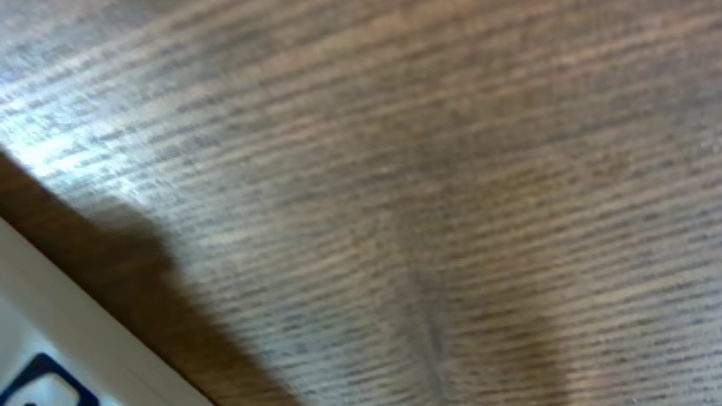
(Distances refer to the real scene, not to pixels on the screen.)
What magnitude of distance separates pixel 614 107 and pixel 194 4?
7.4 cm

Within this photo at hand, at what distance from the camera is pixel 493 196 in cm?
10.0

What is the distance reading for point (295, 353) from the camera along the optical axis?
112 mm

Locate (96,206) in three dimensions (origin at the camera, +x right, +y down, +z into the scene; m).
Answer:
(-0.054, 0.001, 0.109)

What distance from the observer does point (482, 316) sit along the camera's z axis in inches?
4.16

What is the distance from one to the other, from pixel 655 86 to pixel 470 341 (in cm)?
5.4

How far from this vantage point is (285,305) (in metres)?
0.110

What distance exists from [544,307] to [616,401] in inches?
0.92

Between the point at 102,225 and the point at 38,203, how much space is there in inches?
0.57

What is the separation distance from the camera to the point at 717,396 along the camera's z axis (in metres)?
0.104

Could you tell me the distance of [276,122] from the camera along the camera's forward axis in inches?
4.01

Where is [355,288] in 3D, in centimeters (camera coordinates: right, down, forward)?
(-0.1, 1.7, 10.7)

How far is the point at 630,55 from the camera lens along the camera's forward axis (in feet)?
0.306

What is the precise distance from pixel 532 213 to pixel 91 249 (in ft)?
0.285

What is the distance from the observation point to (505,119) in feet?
0.319

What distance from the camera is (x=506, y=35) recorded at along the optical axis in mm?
95

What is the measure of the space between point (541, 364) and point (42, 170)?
10.6 centimetres

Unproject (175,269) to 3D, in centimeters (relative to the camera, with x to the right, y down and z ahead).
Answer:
(-3.8, 1.4, 11.0)
